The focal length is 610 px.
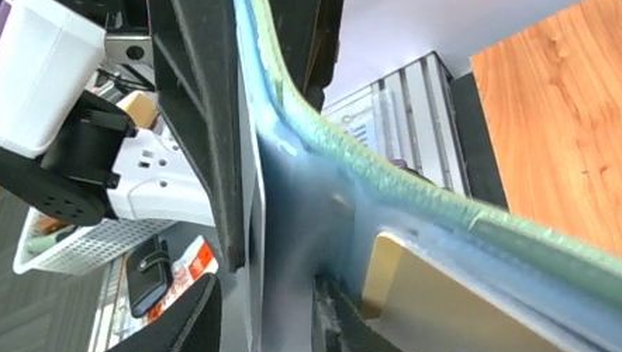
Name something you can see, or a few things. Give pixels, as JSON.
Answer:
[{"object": "thin pale sheet", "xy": [254, 228]}]

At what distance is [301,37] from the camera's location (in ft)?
0.509

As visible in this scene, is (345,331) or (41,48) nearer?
(345,331)

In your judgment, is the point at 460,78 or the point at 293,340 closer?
the point at 293,340

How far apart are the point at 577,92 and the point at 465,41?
0.595 feet

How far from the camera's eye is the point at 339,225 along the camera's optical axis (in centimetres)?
12.6

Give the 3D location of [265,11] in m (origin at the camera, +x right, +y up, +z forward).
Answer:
(-0.010, 0.035, 0.131)

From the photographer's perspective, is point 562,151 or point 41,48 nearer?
point 41,48

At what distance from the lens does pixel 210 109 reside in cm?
15.0

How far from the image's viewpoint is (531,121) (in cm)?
61.4

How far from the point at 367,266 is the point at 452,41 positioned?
663mm

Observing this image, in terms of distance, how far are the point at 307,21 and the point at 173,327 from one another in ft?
0.284

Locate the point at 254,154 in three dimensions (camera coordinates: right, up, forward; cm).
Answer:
(-1.2, 0.4, 12.3)

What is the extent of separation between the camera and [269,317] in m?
0.152

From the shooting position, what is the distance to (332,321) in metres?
0.108

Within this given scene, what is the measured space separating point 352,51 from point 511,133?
0.763 feet

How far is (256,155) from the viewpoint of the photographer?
0.122 metres

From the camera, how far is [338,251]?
0.433 ft
